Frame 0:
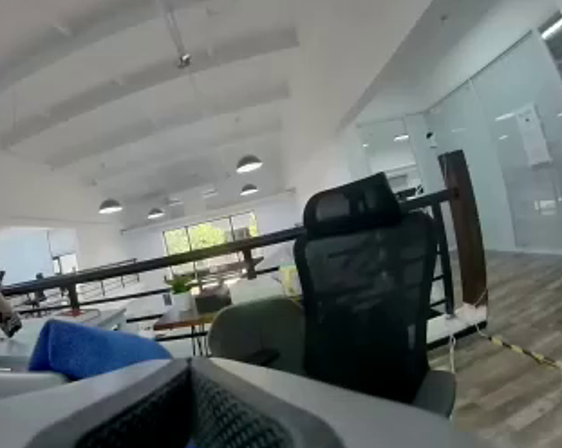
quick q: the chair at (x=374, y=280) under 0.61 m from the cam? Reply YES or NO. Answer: NO
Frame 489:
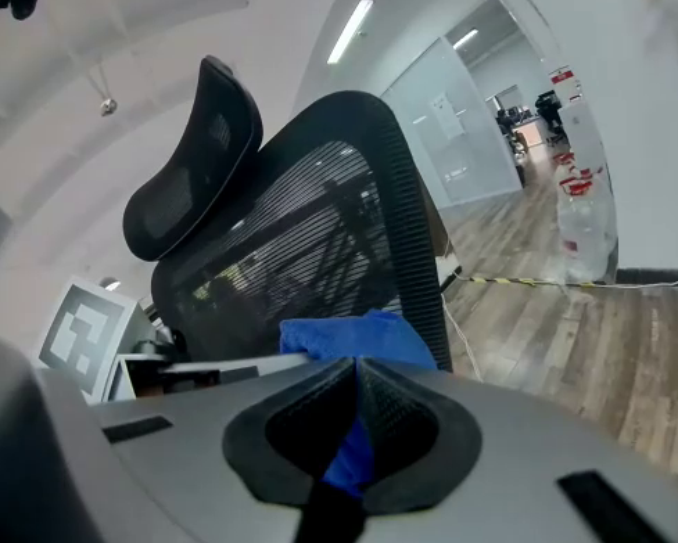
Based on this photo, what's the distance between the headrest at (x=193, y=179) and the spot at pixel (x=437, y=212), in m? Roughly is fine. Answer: 1.7 m
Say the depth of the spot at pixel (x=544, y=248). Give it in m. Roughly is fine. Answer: 1.1 m
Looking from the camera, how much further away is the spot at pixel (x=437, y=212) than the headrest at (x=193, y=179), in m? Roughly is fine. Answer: 1.3 m
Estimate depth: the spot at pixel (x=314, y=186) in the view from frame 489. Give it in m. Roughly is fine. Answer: 0.2 m
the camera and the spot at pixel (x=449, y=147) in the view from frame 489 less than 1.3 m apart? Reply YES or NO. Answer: NO
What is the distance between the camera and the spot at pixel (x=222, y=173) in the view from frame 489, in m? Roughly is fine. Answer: 0.2 m
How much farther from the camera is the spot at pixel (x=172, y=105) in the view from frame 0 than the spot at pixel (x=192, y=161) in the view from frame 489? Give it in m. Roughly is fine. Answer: 4.1 m
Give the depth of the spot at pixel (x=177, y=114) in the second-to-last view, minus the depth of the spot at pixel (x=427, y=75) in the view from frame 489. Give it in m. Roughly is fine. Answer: 2.6 m
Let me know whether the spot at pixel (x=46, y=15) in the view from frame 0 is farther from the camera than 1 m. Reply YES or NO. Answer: YES
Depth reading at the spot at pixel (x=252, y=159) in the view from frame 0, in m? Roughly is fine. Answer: 4.9 m
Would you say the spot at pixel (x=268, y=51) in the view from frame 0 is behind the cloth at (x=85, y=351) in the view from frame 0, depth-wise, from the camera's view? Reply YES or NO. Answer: YES
